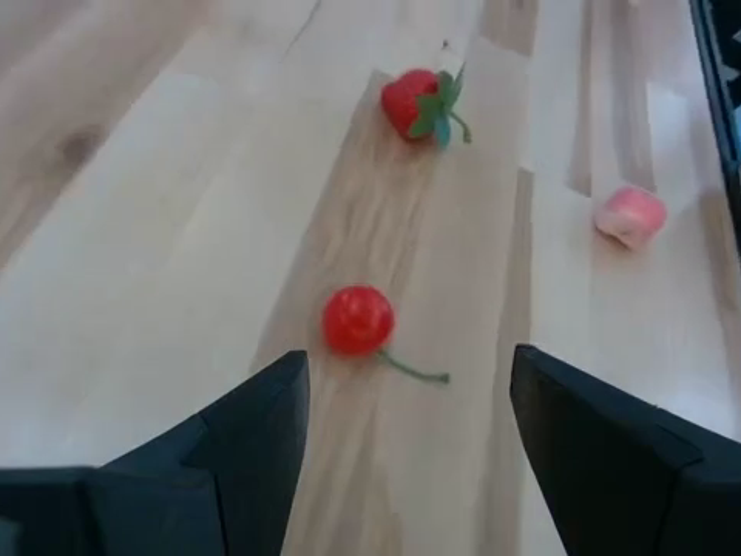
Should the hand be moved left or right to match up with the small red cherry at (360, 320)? left
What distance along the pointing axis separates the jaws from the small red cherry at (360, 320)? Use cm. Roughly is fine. 6 cm
